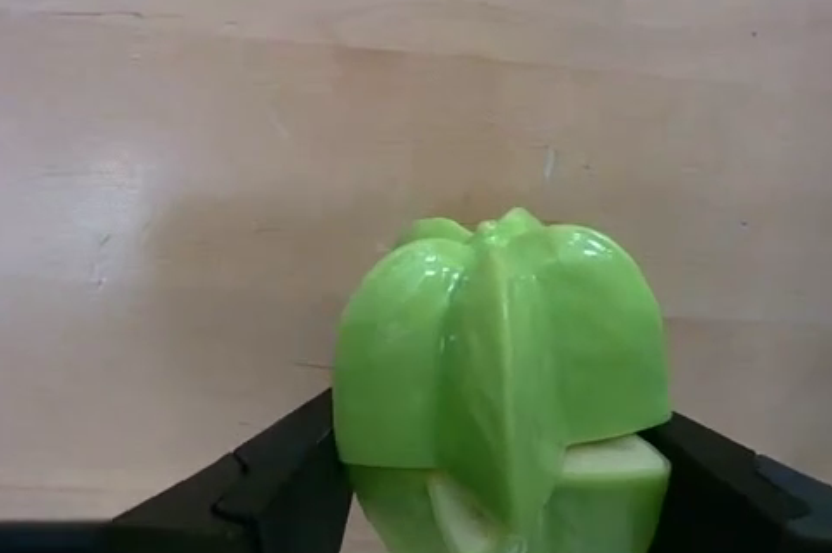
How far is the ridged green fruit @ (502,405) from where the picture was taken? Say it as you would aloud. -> Seven centimetres
